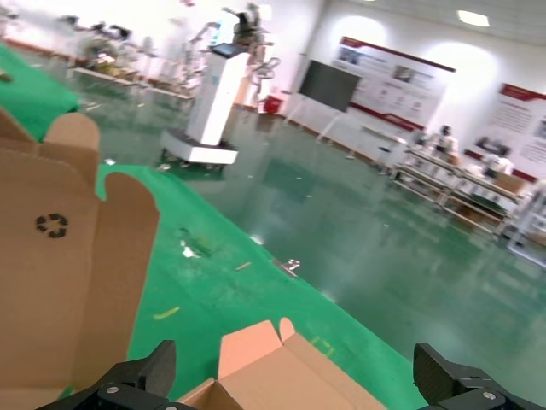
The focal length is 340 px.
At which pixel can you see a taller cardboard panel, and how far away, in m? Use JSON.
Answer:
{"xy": [60, 257], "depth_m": 0.289}

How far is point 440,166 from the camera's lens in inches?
199.52

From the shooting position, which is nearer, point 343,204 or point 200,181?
point 200,181

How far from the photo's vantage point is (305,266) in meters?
2.31

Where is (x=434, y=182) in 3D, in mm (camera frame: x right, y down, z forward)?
(2485, -385, 5174)

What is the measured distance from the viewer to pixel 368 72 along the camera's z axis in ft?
19.28

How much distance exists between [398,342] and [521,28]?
17.272ft

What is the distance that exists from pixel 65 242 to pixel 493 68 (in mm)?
6265

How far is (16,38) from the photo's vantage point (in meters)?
4.03

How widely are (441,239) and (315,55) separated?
4.26m

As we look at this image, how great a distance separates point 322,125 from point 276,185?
3145 mm

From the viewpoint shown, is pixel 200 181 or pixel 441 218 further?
pixel 441 218

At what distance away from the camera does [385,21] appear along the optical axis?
5.73 m

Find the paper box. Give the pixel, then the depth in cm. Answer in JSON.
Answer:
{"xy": [273, 368], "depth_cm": 48.4}

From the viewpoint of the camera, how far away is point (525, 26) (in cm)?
477.8

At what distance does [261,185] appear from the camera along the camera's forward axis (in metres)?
3.44

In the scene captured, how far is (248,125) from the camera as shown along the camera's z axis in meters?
5.35

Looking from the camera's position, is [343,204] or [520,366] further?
[343,204]

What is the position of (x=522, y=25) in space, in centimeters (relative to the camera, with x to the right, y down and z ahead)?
(358.8, -263.4, 479.1)
